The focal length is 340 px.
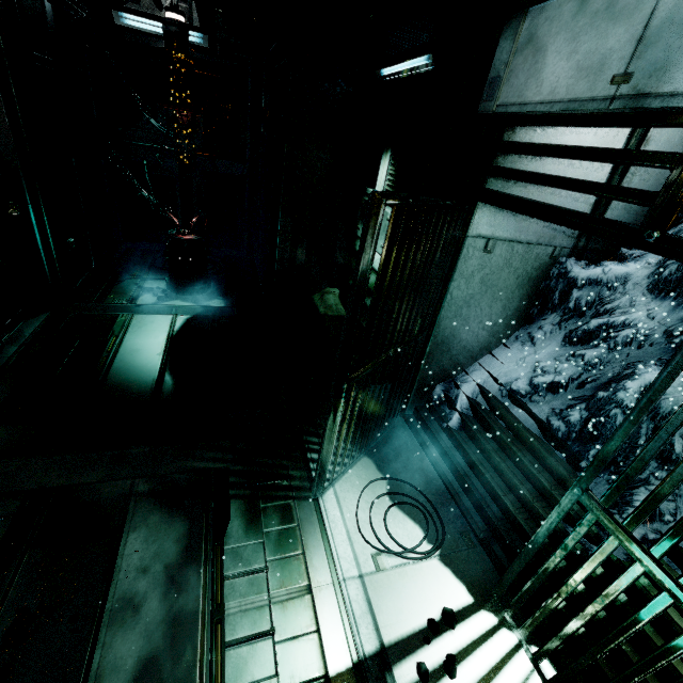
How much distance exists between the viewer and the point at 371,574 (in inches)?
119

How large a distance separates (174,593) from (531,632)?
2.78m

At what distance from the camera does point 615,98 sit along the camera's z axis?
1971mm

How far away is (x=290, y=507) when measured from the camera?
3.45 m

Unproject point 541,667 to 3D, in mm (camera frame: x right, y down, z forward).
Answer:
(1555, 2534, 2654)

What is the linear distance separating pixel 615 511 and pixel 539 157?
11.1 feet

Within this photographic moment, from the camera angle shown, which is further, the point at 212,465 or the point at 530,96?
the point at 212,465

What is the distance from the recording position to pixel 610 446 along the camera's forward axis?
2090 mm

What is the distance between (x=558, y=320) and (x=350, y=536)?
3462mm

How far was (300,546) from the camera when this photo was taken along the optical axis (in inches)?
123

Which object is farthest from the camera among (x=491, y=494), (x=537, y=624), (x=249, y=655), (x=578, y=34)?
(x=491, y=494)

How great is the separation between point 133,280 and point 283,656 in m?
7.47

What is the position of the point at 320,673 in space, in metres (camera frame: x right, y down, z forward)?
(-0.15, 2.34, 2.41)

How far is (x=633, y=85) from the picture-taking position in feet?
6.18

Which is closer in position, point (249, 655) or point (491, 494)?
point (249, 655)

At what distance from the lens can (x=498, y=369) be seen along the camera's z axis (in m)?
4.50

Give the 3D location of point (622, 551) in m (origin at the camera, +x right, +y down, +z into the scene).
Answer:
(2.36, 1.76, 2.86)

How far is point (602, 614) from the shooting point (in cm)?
273

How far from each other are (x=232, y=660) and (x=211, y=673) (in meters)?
0.14

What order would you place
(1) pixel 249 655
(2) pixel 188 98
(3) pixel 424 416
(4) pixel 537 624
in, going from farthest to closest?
(2) pixel 188 98 > (3) pixel 424 416 > (4) pixel 537 624 > (1) pixel 249 655

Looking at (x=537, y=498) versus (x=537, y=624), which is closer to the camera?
(x=537, y=624)

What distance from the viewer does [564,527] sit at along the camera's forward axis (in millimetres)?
3197

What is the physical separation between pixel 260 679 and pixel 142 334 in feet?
16.0
